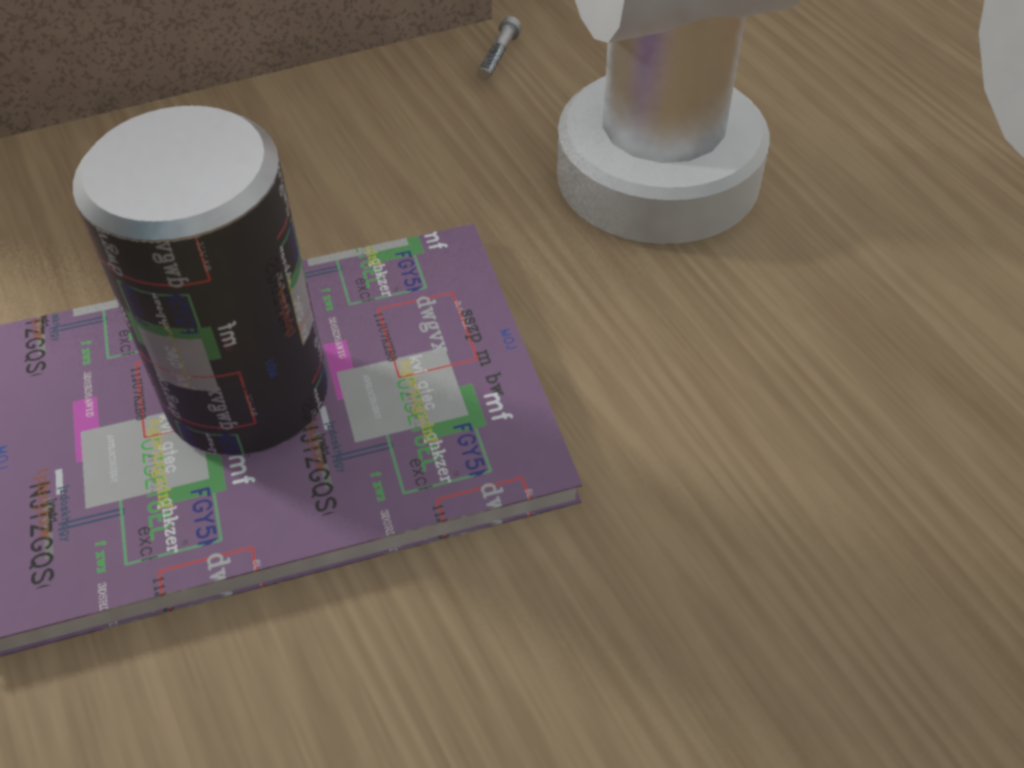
The bolt located at (499, 46) is how far from the camera? (in centimetres)
Answer:
60.7 centimetres
Is the can located at (207, 274) nearer the camera than the point at (136, 358) is? (yes/no)
Answer:
yes
How far away from the viewer does the point at (138, 296) sit? (in centimetres)
Answer:
35.7 centimetres
